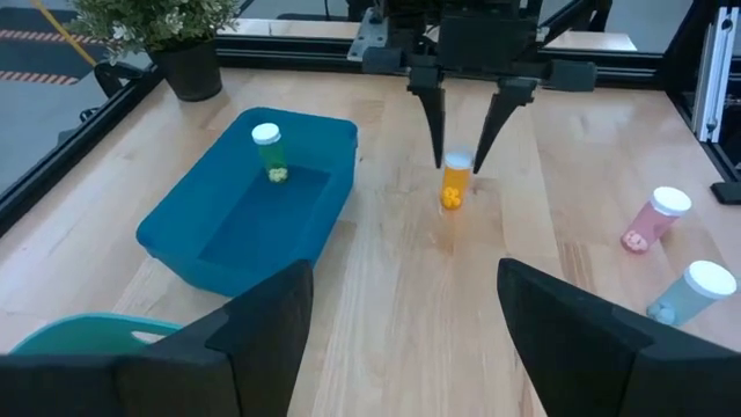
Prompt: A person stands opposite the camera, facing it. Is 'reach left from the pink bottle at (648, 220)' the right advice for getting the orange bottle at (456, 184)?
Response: no

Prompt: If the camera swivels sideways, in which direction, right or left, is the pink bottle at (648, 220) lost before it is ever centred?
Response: left

